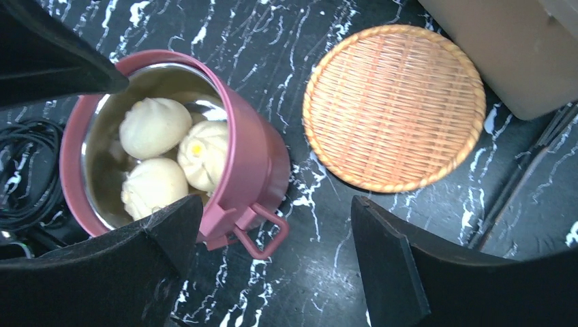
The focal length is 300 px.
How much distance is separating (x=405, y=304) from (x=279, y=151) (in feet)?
0.727

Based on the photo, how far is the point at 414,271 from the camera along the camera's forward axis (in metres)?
0.075

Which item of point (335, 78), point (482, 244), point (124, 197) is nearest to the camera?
point (124, 197)

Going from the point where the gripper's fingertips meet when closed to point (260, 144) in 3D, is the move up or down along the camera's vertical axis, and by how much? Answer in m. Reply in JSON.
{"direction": "up", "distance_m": 0.035}

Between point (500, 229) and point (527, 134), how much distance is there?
97 mm

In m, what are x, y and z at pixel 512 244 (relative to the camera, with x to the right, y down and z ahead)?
(0.212, 0.074, 0.277)

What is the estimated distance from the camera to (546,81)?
0.720ft

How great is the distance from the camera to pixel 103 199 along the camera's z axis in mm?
236

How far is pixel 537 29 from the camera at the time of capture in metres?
0.198

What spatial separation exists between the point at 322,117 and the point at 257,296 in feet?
0.704

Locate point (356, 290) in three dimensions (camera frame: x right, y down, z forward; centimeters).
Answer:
(7.0, 13.0, 30.8)

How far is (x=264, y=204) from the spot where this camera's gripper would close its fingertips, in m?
0.118

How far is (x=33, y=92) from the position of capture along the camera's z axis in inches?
6.05

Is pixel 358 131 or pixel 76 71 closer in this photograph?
pixel 76 71

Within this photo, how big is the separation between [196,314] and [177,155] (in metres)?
0.219

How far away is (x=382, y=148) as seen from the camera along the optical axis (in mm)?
309

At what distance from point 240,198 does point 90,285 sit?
14.7 cm

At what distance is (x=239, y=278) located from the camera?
0.344 metres

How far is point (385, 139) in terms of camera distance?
31.1 cm

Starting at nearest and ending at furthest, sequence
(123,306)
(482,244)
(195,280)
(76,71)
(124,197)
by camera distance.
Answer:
(123,306), (76,71), (124,197), (482,244), (195,280)

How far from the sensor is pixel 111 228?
0.727ft

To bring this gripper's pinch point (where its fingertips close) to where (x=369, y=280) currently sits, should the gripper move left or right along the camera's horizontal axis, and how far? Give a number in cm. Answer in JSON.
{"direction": "right", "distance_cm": 3.9}

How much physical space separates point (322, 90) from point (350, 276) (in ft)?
0.668

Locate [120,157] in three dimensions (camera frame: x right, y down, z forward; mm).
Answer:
(-143, -8, 250)

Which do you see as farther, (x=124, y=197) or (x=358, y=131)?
(x=358, y=131)

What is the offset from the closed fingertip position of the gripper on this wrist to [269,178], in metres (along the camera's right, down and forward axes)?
(-0.009, -0.007, 0.106)
